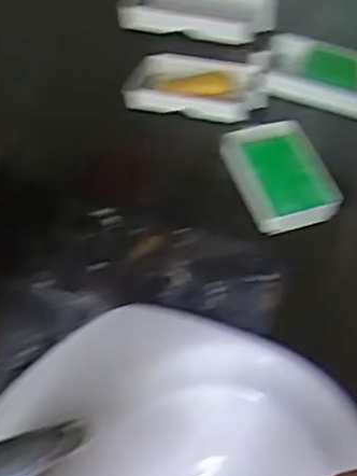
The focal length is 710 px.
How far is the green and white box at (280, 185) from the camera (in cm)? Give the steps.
Edge pixels: (256, 125), (308, 226)
Real size ≈ 12.5 cm
Size in pixels = sqrt((308 - 256)^2 + (226 - 125)^2) = 114 px
Depth = focal length * real size / size in pixels = 710 * 12.5 / 114 = 77.9 cm
